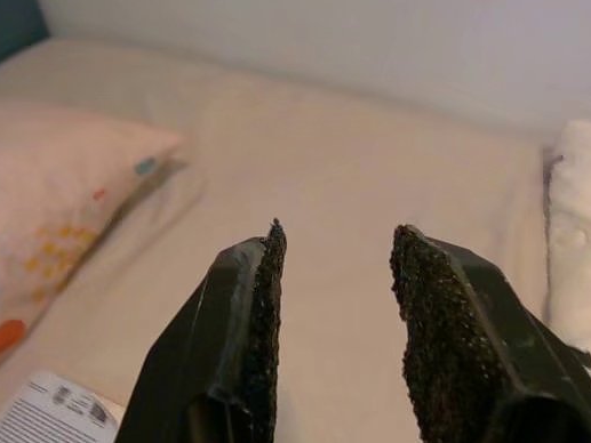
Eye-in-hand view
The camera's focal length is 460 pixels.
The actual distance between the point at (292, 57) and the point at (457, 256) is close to 0.862 meters.
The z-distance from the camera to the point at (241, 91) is 0.861 meters.
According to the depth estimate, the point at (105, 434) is 0.415 meters from the camera.
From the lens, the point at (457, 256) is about 0.081 meters away.
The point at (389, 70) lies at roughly 0.845 meters from the camera.
